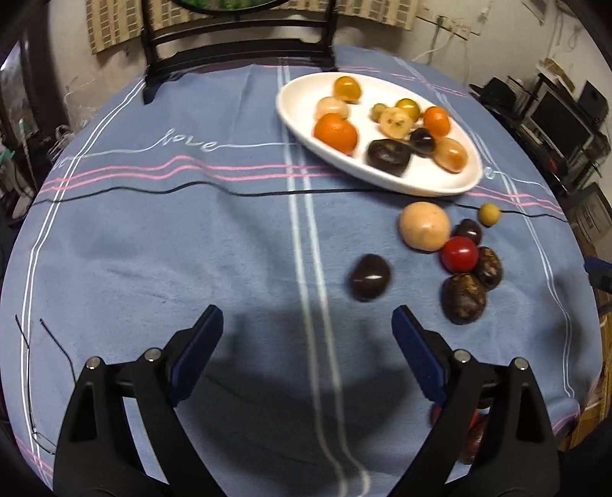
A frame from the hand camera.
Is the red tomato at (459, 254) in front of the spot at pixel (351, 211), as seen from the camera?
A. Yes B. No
A
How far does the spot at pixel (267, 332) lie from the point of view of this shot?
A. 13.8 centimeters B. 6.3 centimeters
A
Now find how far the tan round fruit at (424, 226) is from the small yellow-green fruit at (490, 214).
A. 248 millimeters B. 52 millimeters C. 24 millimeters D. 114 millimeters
D
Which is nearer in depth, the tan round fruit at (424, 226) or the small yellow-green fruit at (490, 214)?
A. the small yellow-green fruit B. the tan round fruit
B
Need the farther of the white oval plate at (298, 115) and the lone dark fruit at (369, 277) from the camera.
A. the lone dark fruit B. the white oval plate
B
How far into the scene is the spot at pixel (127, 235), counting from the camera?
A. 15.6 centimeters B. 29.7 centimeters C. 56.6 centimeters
A
